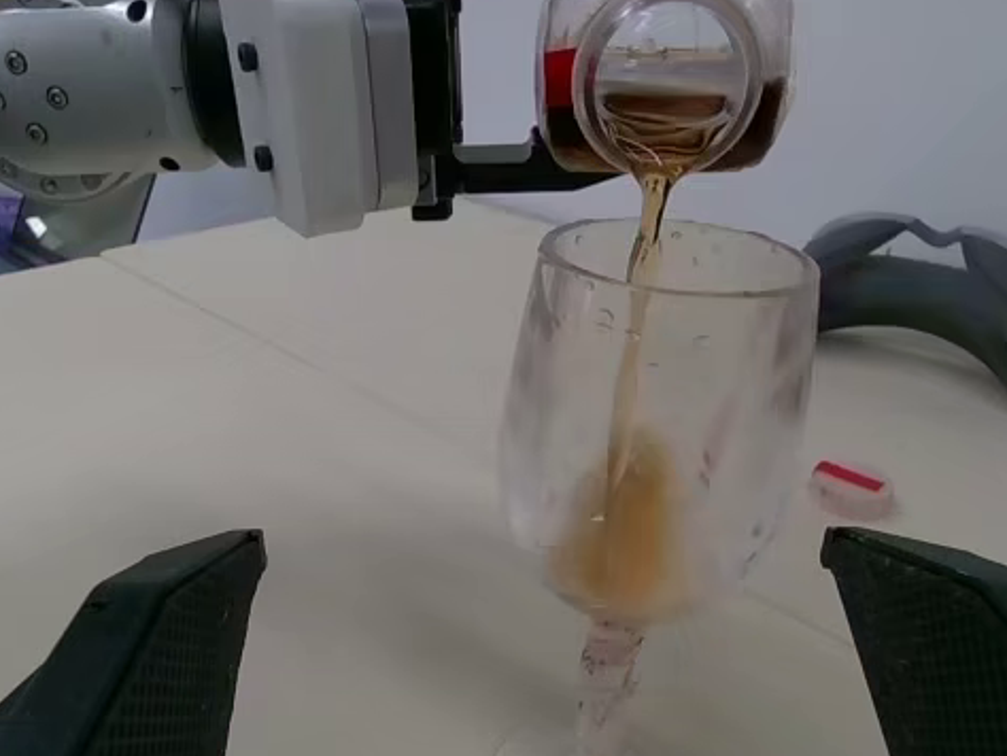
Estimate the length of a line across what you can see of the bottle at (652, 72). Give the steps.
Physical span: about 4.8 cm
Endpoints: (538, 72), (789, 72)
Apparent span = 789 - 538 = 251 px
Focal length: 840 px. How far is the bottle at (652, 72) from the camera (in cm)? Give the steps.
Depth = focal length * physical span / apparent span = 840 * 4.8 / 251 = 16.1 cm
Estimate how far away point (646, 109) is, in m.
0.163
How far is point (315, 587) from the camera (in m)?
0.345
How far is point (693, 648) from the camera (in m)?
0.318
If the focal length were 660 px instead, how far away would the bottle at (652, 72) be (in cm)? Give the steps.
Depth = focal length * physical span / apparent span = 660 * 4.8 / 251 = 12.6 cm
